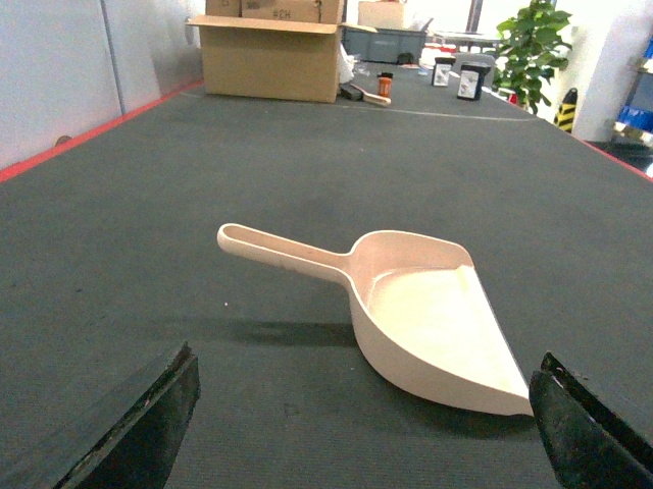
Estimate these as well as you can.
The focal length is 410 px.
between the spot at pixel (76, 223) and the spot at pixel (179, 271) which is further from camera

the spot at pixel (76, 223)

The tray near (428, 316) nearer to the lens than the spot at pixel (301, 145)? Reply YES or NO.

YES

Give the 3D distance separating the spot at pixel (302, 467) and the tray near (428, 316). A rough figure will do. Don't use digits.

twenty-one centimetres

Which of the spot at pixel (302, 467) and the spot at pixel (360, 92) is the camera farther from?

the spot at pixel (360, 92)

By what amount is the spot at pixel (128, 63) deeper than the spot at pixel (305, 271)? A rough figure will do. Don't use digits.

seventy-five centimetres

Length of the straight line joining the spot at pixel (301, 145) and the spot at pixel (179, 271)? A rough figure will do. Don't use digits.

fifty-eight centimetres

